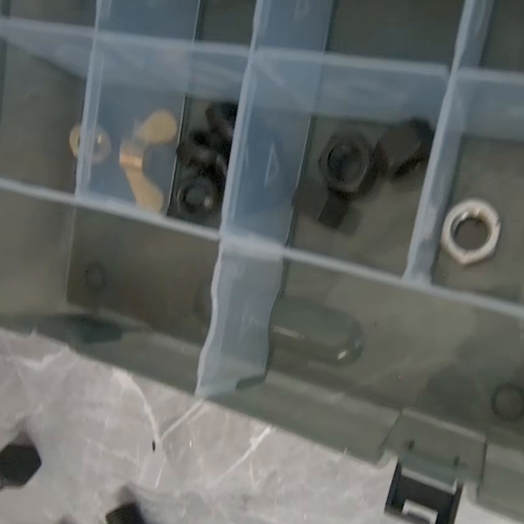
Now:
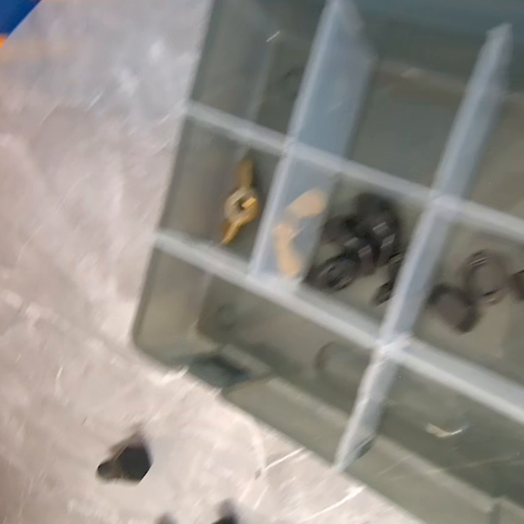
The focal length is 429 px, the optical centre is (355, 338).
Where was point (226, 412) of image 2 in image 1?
[112, 385]
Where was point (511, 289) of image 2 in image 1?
[384, 176]
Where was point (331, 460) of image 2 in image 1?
[198, 390]
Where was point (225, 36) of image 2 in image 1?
out of view
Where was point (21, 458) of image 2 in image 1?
out of view
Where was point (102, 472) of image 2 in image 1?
out of view
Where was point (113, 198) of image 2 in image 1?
out of view
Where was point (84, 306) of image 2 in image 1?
out of view
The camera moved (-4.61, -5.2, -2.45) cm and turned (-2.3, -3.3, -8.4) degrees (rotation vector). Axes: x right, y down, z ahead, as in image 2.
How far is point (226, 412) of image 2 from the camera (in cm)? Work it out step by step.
Same point in image 1: (112, 385)
Lens distortion: small
Corrected for the turn = (112, 385) rotated by (2.3, 3.3, 8.4) degrees = (141, 334)
Shift in x = 141 − 226 = -85 px
Pixels from centre = 141 − 355 = -214 px
Depth = (focal length × move right − pixels from centre × move ahead) ÷ shift = (429 × (-4.61) − (-214) × (-2.45)) ÷ (-85) = (-1977.69 − 524.3) ÷ (-85) = -2501.99 ÷ (-85) = 29.4 cm
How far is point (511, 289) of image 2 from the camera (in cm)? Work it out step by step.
Same point in image 1: (384, 176)
Lens distortion: small, but non-square pixels can throw off triangulation
Depth by eye ≈ 21.6 cm
